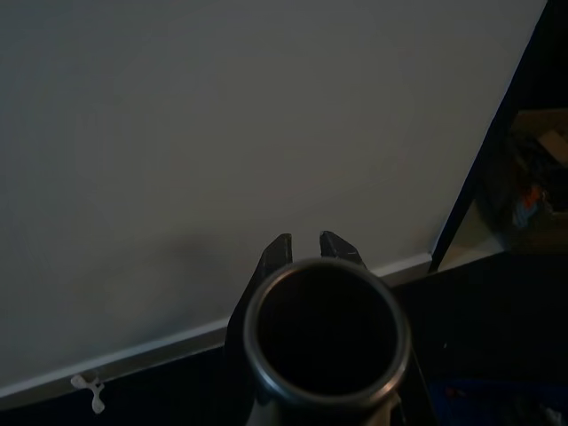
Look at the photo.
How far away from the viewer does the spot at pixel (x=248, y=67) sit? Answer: 29.2 centimeters.
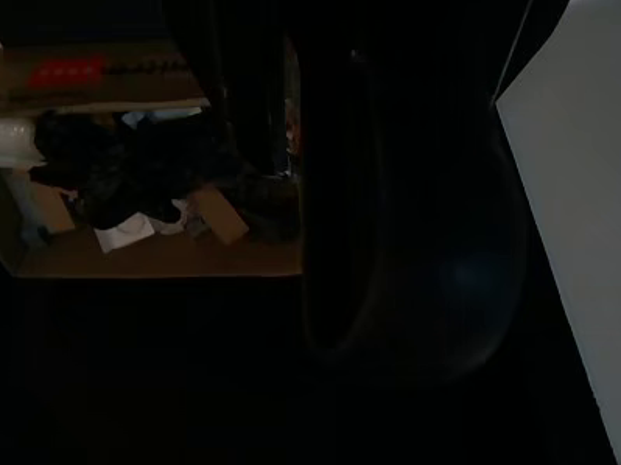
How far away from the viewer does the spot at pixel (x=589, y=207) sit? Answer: 46.9 centimeters.
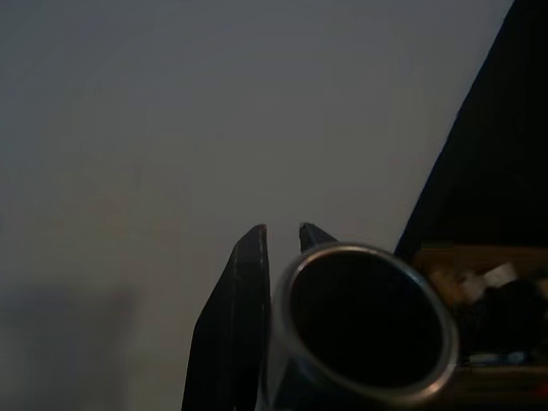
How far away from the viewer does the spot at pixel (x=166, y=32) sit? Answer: 22.1 centimeters.
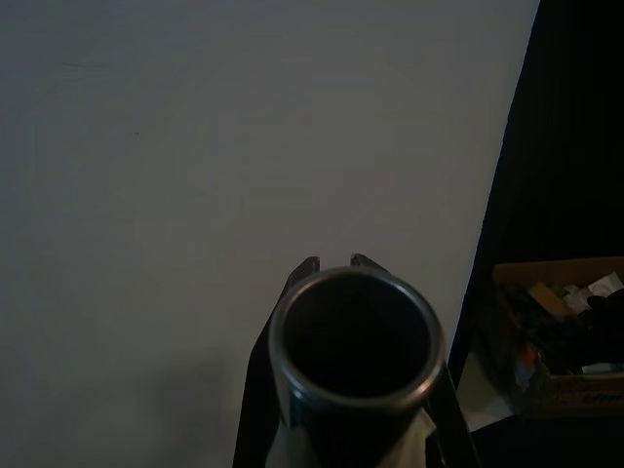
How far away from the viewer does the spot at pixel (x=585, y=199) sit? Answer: 77.1 centimeters.
